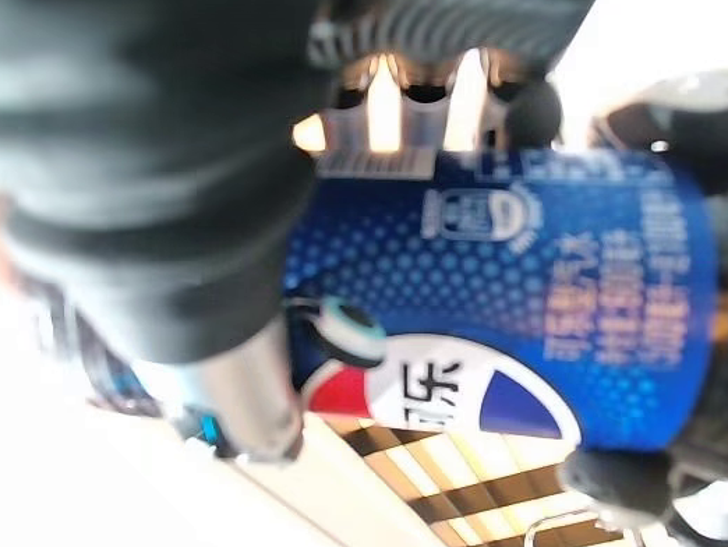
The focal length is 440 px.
[request] Tell me whether the spot at x=501, y=88 is closer to the camera than the spot at x=483, y=300. Yes or no?
[reply] no
[request] Checking: how far is the spot at x=395, y=316 from my camera right now in meters?
[reply] about 0.087 m
[request] What's the camera's distance to the spot at x=678, y=264 in meters?
[reply] about 0.078 m
[request] Estimate the camera's range to the spot at x=474, y=218. Report lengths in meters.
[reply] about 0.087 m
[request] Say the depth of the spot at x=717, y=223. Report lengths in meters.
[reply] about 0.081 m
[request] need distance the spot at x=474, y=218 to the spot at x=420, y=360
Report lengths in meters.
[reply] about 0.030 m
[request] Work out how far the spot at x=420, y=360 is from the camera's viewpoint. Report lengths in meters.
[reply] about 0.087 m
